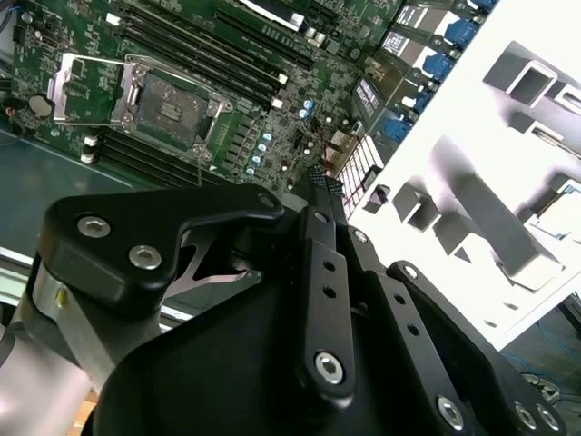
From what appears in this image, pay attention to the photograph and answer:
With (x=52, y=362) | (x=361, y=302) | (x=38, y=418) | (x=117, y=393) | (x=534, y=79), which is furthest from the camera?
(x=52, y=362)

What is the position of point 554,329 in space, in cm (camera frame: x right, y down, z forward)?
(123.4, 52.6, 165.6)

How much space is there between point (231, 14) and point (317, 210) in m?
0.25

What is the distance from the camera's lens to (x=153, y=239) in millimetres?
79

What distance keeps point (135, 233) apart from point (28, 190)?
0.30m

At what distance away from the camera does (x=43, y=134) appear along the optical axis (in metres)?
0.36

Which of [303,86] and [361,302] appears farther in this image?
[303,86]

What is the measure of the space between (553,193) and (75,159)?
1.652 ft

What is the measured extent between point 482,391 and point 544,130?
33.3 cm

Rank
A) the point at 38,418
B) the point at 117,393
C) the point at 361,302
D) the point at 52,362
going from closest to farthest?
the point at 117,393, the point at 361,302, the point at 38,418, the point at 52,362

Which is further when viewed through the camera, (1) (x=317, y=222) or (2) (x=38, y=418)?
(2) (x=38, y=418)

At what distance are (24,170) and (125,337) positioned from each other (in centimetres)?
33.8

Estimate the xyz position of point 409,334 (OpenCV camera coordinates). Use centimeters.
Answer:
(2.7, 2.7, 8.1)

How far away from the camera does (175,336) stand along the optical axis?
0.06 m

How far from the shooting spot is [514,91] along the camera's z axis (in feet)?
1.05

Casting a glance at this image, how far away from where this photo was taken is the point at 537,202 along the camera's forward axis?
0.39m

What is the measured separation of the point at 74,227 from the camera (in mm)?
72

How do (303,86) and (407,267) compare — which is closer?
(407,267)

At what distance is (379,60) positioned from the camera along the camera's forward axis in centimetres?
28.2

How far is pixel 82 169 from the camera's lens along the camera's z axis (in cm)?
36.1

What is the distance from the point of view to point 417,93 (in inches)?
8.57

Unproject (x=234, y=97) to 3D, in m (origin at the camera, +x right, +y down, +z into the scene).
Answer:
(-0.050, -0.109, 0.332)

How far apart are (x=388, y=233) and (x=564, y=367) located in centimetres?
200.6
